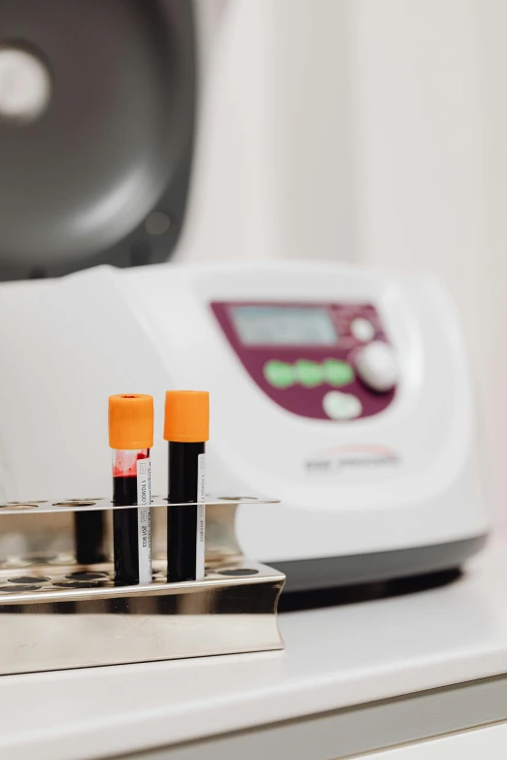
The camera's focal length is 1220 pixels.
How wide do my fingers need to spread to hold the orange cap at 131,421?
Around 18 millimetres, I'd say.
How wide do my fingers need to spread to hold the test tube at 130,484?
Around 16 millimetres, I'd say.
How long is the test tube at 130,484, as best you can tell?
Maybe 80 millimetres.
How much length does the test tube label at 144,518 have?
I'd say 52 millimetres.
